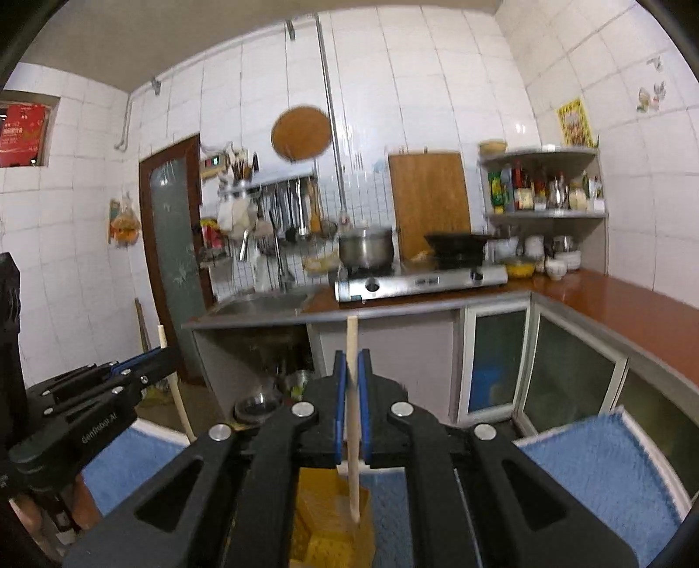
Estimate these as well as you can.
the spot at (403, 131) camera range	1.35 m
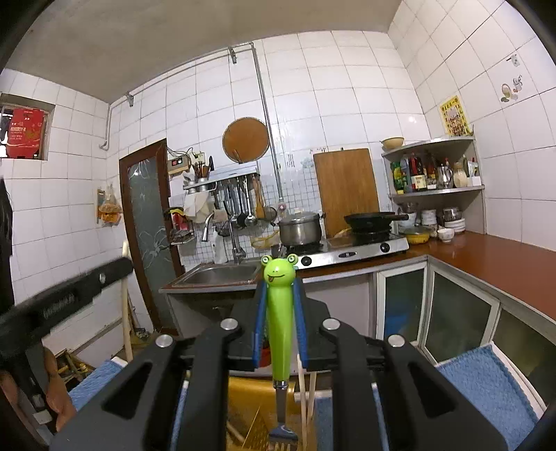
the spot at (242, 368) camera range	0.06 m
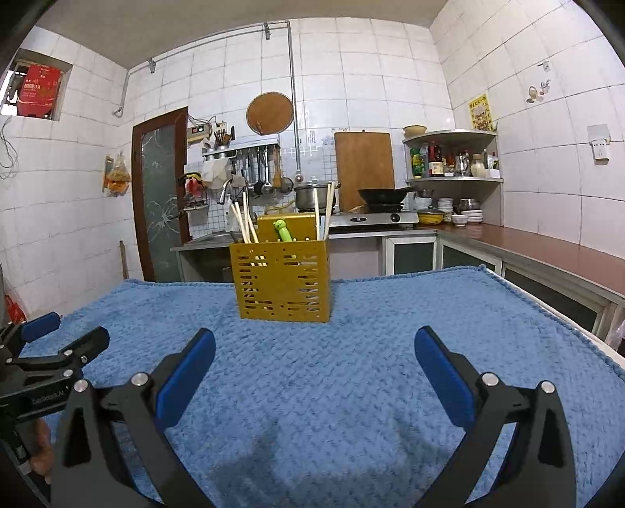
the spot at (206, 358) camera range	0.09 m
